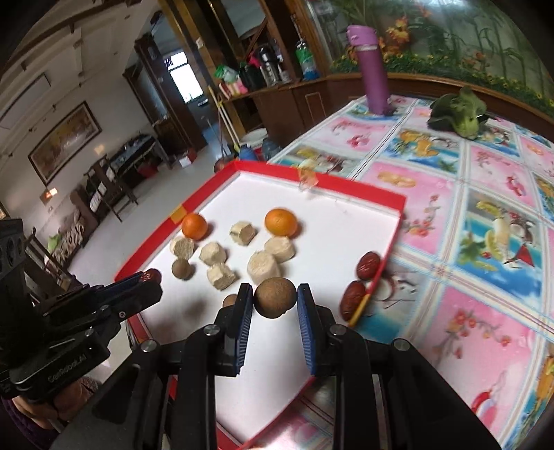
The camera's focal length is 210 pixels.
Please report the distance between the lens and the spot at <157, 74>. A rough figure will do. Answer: 225 centimeters.
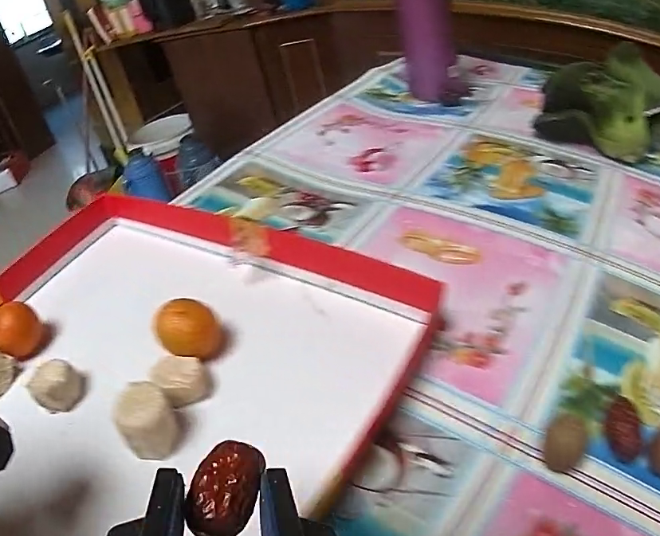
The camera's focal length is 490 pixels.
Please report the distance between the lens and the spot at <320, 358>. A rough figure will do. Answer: 23 centimeters.
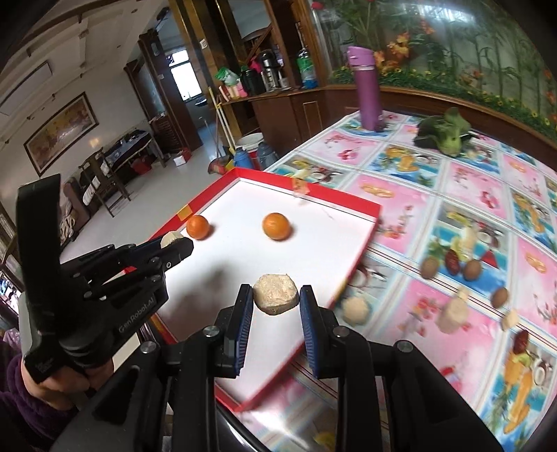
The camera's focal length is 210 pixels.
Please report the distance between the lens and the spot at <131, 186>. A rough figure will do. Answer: 307 centimeters.
